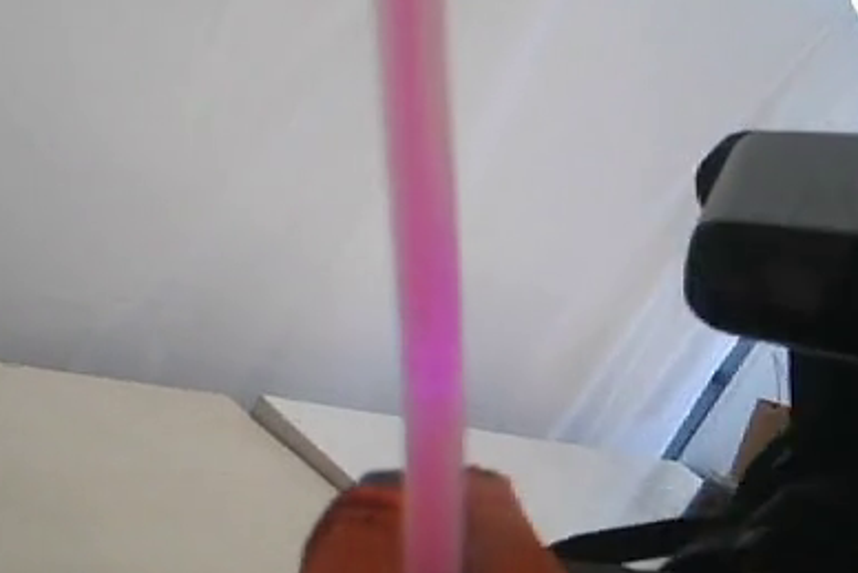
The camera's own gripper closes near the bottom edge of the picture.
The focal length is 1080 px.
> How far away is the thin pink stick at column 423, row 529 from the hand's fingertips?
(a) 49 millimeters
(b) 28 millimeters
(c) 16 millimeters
(b)
